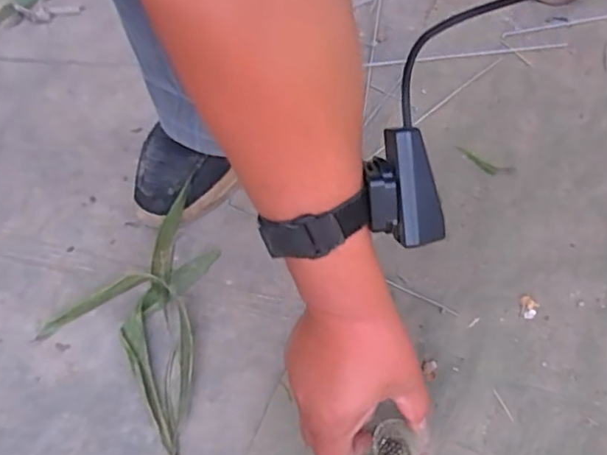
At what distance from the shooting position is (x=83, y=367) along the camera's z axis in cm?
53.9

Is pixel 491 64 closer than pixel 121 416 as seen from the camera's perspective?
No

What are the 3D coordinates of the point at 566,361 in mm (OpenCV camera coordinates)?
(221, 112, 444)

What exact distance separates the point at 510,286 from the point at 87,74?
2.038ft

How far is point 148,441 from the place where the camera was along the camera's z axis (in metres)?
0.47

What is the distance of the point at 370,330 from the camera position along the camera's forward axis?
0.36 metres

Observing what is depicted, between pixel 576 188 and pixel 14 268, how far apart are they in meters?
0.56

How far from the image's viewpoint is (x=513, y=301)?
0.49 m

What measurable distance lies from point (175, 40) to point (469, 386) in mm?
321

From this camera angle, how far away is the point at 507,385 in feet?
1.44

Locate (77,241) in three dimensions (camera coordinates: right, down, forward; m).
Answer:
(-0.218, 0.020, 0.632)

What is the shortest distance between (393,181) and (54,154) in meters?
0.53

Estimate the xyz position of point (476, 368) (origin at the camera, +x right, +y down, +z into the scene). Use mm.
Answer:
(145, 117, 451)

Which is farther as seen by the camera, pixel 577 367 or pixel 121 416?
pixel 121 416

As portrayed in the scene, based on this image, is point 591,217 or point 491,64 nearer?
point 591,217

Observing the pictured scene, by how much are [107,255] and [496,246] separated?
381mm

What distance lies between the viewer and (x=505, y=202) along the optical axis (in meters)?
0.57

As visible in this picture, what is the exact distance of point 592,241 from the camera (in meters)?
0.52

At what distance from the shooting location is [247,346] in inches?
20.34

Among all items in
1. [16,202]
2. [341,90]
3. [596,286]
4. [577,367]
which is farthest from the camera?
[16,202]

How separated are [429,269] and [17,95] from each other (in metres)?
0.59

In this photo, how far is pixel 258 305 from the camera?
0.55 m

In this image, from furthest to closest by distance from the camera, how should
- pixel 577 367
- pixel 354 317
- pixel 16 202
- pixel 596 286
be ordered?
pixel 16 202
pixel 596 286
pixel 577 367
pixel 354 317
